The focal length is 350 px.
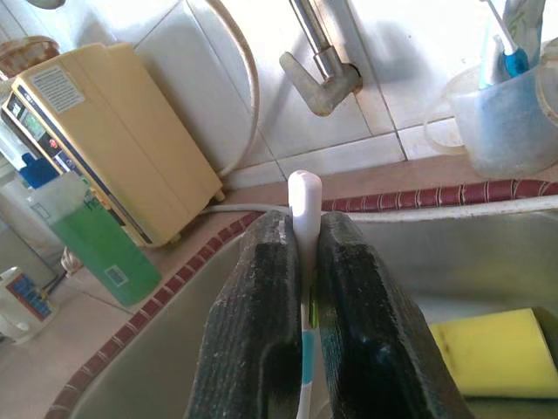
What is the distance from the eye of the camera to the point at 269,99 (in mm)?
440

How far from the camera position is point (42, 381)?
38.4cm

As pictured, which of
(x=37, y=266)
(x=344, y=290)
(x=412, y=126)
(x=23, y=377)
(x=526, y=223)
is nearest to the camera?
(x=344, y=290)

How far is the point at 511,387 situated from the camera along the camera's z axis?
0.270 m

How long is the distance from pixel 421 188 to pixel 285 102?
197 mm

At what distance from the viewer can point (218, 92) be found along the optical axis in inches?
19.06

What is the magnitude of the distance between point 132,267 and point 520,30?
1.386 ft

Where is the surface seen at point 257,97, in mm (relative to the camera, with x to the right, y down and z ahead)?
(-26, -131, 415)

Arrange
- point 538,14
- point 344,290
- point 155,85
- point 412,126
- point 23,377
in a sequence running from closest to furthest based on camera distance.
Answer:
1. point 344,290
2. point 538,14
3. point 412,126
4. point 23,377
5. point 155,85

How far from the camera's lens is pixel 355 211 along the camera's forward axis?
357 millimetres

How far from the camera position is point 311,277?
0.288 feet

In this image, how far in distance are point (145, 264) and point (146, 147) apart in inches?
6.41

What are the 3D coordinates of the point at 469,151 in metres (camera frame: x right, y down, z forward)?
(0.157, -0.047, 0.287)

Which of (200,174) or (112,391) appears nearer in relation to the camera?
(112,391)

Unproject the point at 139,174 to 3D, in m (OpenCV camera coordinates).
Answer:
(-0.189, -0.046, 0.473)

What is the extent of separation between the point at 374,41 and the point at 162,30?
30.3 centimetres

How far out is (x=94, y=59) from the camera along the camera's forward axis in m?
0.450

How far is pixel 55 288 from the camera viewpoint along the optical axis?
66.4 cm

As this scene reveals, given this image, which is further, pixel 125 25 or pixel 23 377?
pixel 125 25

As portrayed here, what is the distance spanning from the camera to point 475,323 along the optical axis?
318 millimetres

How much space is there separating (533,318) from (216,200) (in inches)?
17.29

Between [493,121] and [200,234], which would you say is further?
[200,234]

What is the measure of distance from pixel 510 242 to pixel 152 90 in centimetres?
47.6
